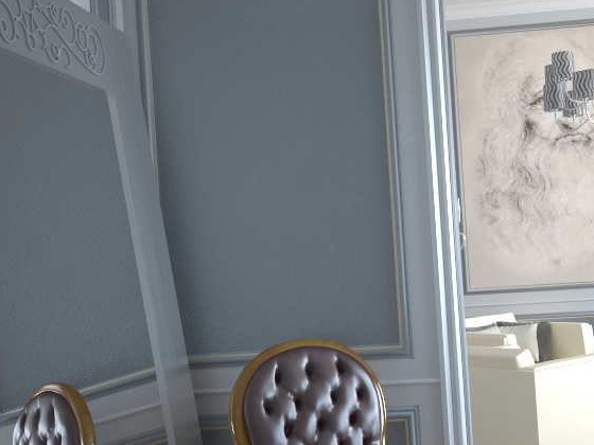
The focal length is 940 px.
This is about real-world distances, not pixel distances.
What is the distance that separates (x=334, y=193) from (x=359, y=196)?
78mm

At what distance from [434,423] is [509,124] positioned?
12.8 feet

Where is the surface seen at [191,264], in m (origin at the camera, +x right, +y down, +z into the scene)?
(-0.34, 0.13, 3.05)

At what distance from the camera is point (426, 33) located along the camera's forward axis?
2.93m

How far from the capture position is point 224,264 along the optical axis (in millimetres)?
3025

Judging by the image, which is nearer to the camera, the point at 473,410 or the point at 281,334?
the point at 281,334

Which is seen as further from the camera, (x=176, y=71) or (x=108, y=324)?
(x=176, y=71)

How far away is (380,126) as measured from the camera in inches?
116

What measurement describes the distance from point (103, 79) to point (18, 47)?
1.61 ft

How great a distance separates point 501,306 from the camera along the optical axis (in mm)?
6403

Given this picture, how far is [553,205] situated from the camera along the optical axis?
6.35 metres

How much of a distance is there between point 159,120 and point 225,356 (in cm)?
79

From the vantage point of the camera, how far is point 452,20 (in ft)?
21.4

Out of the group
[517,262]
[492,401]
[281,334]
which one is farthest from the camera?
[517,262]

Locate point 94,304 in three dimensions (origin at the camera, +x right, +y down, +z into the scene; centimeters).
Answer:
(-50, 21, 240)

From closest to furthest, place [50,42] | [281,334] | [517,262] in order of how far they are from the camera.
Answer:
1. [50,42]
2. [281,334]
3. [517,262]

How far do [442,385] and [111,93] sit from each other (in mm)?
1316

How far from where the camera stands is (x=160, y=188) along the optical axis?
3.07m

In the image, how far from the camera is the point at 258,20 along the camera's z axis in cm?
302

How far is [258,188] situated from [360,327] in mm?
548

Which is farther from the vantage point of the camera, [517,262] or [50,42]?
[517,262]

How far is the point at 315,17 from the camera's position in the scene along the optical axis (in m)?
2.99

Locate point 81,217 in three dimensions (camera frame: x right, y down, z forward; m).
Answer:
(-0.54, -0.01, 2.42)
